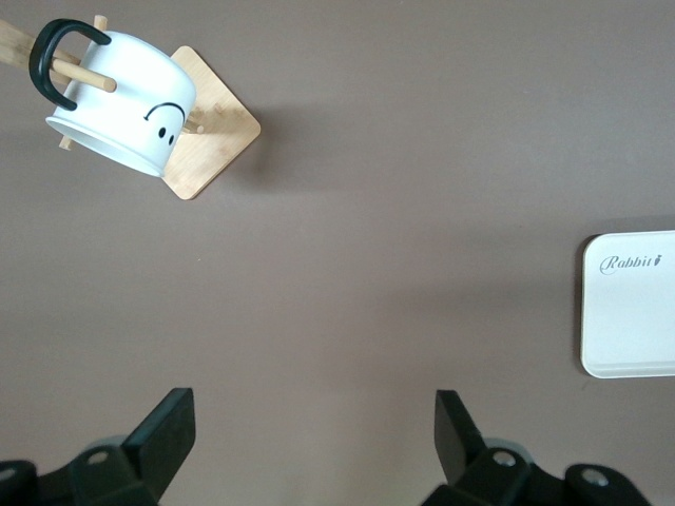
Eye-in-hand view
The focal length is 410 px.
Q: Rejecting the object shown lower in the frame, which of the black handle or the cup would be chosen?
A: The black handle.
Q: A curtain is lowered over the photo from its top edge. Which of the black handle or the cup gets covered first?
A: The black handle.
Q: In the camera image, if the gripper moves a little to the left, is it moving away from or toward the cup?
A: Toward.
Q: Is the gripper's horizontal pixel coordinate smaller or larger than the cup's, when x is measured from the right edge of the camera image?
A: Smaller.
